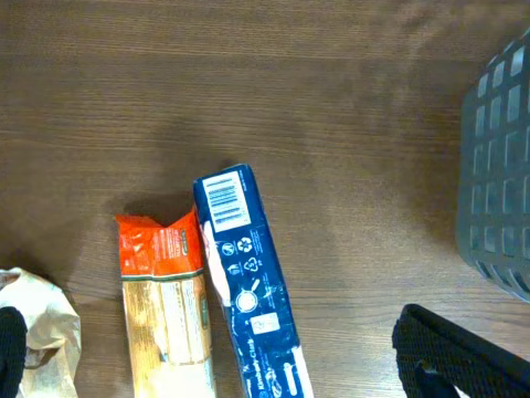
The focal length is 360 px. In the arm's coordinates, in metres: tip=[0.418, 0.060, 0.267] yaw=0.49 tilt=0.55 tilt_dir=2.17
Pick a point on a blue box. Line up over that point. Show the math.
Blue box: pixel (241, 255)
Where the gripper would land: (237, 263)
Error right in the picture ≈ 0.003 m
Error up in the picture ≈ 0.005 m
Picture right, in the arm's axes = (cos(yaw), sin(yaw)) = (cos(0.49), sin(0.49)) = (0.882, 0.471)
Picture up, in the arm's axes = (-sin(yaw), cos(yaw)) = (-0.471, 0.882)
Move = error right × picture right + error up × picture up = 0.003 × (0.882, 0.471) + 0.005 × (-0.471, 0.882) = (0.000, 0.006) m
Target = tip + move = (0.418, 0.060) + (0.000, 0.006) = (0.418, 0.066) m
Distance to move = √(0.000² + 0.006²) = 0.006 m
Lined up before the move (within 0.02 m)? 0.006 < 0.02, so yes
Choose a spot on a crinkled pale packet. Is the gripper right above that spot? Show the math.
Crinkled pale packet: pixel (13, 287)
Where the gripper would land: (237, 263)
Error right in the picture ≈ -0.209 m
Error up in the picture ≈ -0.029 m
Picture right, in the arm's axes = (cos(yaw), sin(yaw)) = (cos(0.49), sin(0.49)) = (0.882, 0.471)
Picture up, in the arm's axes = (-sin(yaw), cos(yaw)) = (-0.471, 0.882)
Move = error right × picture right + error up × picture up = -0.209 × (0.882, 0.471) + (-0.029) × (-0.471, 0.882) = (-0.171, -0.124) m
Target = tip + move = (0.418, 0.060) + (-0.171, -0.124) = (0.247, -0.064) m
Distance to move = √((-0.171)² + (-0.124)²) = 0.211 m
Lined up (within 0.02 m)? 0.211 ≥ 0.02, so no
